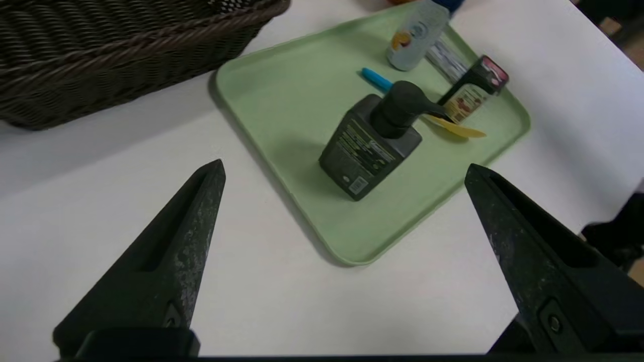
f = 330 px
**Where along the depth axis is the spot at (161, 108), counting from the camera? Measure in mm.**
334 millimetres

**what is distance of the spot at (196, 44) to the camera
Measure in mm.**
295 millimetres

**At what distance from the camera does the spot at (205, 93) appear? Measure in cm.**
35.5 centimetres

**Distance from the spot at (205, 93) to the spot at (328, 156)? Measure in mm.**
155 millimetres

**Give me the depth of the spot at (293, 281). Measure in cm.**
29.9 centimetres

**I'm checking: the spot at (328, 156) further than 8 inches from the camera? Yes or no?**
yes

